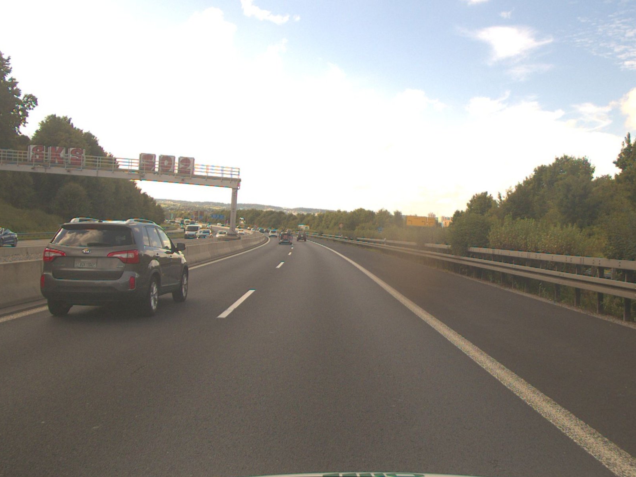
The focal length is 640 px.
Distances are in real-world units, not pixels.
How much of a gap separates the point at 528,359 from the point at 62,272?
21.5ft

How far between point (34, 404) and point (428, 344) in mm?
5349

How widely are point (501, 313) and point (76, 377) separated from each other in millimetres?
8612

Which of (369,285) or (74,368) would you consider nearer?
(74,368)

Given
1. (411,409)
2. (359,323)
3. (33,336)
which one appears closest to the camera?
(411,409)

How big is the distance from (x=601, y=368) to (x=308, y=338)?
13.4 ft

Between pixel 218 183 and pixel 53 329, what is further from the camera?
pixel 218 183

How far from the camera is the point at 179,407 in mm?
5848

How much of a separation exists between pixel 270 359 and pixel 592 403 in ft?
12.4

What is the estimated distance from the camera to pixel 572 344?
30.7 feet

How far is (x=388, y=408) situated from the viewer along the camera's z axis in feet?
19.2

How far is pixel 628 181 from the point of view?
5089cm

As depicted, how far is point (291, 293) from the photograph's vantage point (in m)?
17.0

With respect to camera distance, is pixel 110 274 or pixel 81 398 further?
pixel 110 274

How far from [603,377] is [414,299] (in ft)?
27.4

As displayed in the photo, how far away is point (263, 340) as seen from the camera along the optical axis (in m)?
9.44

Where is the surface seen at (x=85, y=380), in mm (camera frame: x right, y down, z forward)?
(-2456, 1429, 6875)

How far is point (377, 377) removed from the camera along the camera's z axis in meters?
7.00

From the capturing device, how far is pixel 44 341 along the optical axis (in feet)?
30.0

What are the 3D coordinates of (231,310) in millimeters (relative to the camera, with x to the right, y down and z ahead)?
(-1740, 1389, 13083)

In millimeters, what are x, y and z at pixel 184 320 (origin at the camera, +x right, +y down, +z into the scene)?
(-2388, 1401, 11612)

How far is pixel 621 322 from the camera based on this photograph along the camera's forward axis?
12.5 meters

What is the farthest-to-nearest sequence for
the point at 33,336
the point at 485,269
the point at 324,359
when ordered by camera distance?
the point at 485,269 > the point at 33,336 > the point at 324,359
